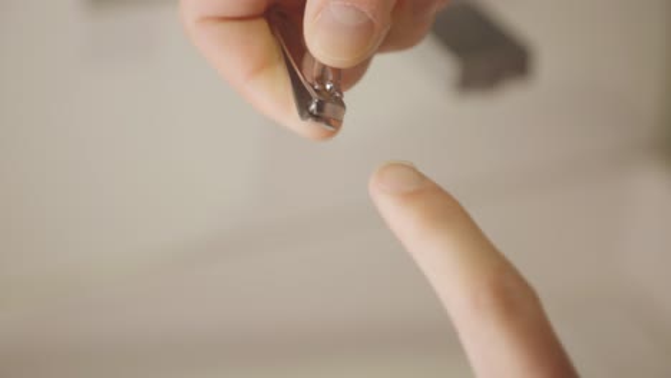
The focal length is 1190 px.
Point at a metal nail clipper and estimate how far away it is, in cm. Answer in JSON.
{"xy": [308, 73], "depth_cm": 27.9}
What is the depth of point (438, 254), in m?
0.241
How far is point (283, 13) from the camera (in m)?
0.327
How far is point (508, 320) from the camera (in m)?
0.235
